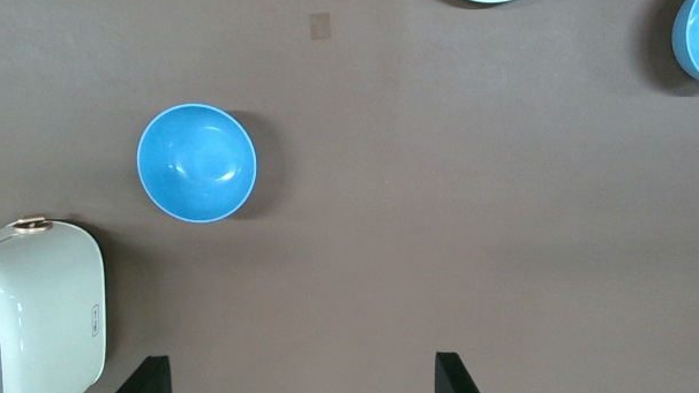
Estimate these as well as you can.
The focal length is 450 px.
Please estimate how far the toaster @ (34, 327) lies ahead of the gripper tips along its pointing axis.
10.8 in

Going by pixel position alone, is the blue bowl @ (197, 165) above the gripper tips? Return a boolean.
true

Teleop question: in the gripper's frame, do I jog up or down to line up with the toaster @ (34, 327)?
down

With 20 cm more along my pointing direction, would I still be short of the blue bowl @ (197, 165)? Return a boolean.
true

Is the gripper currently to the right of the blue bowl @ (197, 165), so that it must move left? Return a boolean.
true

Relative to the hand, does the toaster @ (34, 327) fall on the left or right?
left

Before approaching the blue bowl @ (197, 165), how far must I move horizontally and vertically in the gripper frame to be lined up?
left: 6.2 in / up: 2.5 in

